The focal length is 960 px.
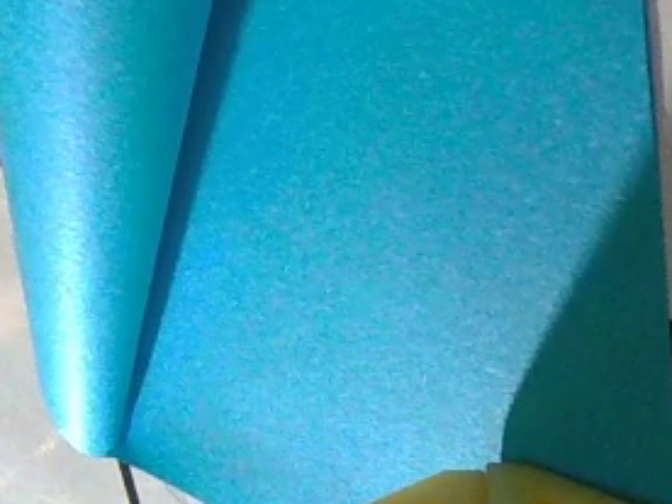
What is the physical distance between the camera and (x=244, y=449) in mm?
130

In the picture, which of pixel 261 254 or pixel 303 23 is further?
pixel 261 254

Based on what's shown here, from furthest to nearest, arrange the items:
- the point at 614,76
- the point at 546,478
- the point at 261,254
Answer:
the point at 261,254, the point at 546,478, the point at 614,76

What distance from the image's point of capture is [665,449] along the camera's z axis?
76 mm

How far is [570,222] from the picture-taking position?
74 mm

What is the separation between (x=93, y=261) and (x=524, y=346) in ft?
0.18

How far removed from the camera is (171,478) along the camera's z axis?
152mm

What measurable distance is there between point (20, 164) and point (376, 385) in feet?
0.15

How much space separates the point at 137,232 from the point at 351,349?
2.9 centimetres

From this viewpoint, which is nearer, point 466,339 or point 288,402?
point 466,339

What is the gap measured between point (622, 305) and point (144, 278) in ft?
0.22

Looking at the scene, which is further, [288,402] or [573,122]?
[288,402]

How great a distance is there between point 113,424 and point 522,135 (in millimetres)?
96

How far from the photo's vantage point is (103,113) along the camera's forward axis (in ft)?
0.32

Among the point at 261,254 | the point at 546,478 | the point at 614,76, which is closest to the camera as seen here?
the point at 614,76

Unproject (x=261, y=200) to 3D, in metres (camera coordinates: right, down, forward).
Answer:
(-0.008, -0.006, 0.103)

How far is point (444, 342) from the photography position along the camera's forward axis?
9.1 centimetres

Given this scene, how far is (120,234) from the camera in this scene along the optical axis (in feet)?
0.37

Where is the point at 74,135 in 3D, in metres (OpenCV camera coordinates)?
(-0.026, -0.012, 0.100)

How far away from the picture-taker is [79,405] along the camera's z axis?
0.14m

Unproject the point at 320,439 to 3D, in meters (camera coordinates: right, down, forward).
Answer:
(-0.001, 0.021, 0.115)

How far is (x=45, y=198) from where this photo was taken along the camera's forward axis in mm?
109

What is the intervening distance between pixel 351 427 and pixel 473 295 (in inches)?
1.16
